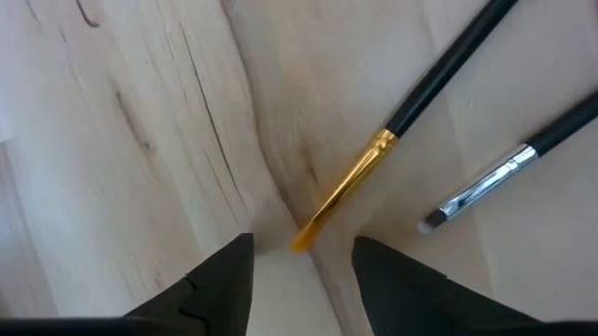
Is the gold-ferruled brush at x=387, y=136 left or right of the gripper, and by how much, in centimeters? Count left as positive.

-2.2

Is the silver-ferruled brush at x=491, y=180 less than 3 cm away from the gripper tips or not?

No

